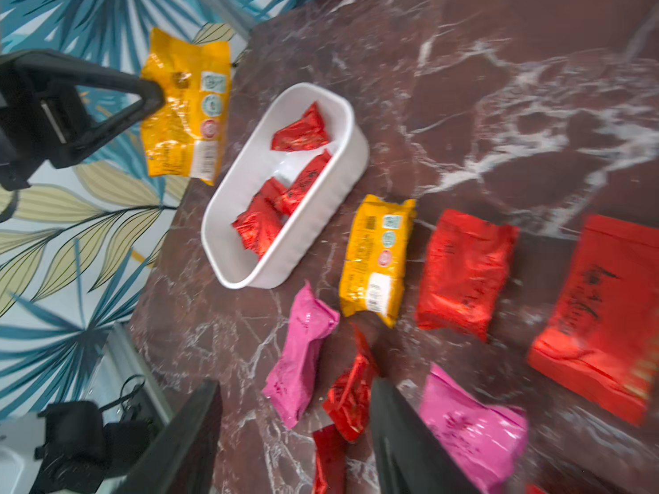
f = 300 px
Operator: The red bag near (603, 348) right of the gripper? Answer in JSON.
Robot: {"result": true}
Operator: Is the pink bag near (289, 386) less than 100 millimetres away from the gripper tips or not? Answer in JSON.
Robot: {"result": false}
Operator: How much reach is still needed along the approach axis to get level with the red bag near (603, 348) in mm? No need to be exact. Answer in JSON.
Robot: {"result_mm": 72}
